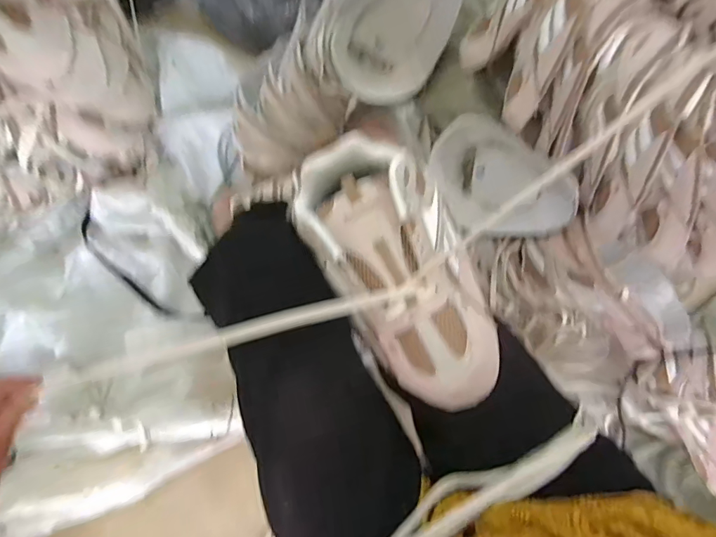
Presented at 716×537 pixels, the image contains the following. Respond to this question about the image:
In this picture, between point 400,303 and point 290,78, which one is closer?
point 400,303

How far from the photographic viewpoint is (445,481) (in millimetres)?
373

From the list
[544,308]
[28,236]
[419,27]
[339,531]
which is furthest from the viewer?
[28,236]

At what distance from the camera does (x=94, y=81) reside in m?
0.552

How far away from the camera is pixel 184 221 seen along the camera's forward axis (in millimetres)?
759

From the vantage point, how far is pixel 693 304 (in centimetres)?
67.3

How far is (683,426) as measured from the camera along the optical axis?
1.872ft

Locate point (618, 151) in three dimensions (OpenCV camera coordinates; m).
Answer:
(0.314, -0.140, 0.481)

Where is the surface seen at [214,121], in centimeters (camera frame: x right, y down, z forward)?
(-26.5, -27.8, 83.3)

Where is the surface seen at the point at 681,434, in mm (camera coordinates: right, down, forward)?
(477, 243, 580)

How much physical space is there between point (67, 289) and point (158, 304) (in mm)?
172

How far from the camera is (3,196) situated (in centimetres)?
73.7

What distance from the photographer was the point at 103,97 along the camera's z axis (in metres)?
0.574

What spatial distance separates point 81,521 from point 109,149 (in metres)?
0.589

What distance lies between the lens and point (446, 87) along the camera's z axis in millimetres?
698

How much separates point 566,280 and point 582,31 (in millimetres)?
293

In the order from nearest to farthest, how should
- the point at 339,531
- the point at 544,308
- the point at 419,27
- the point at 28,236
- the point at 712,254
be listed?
the point at 339,531 < the point at 712,254 < the point at 544,308 < the point at 419,27 < the point at 28,236

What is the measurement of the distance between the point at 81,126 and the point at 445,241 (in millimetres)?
532

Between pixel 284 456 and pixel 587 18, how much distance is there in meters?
0.536

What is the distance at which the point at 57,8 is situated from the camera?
511mm

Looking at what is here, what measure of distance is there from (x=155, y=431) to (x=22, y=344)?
0.989ft

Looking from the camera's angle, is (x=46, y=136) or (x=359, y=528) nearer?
(x=359, y=528)

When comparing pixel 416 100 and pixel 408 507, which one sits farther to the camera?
pixel 416 100
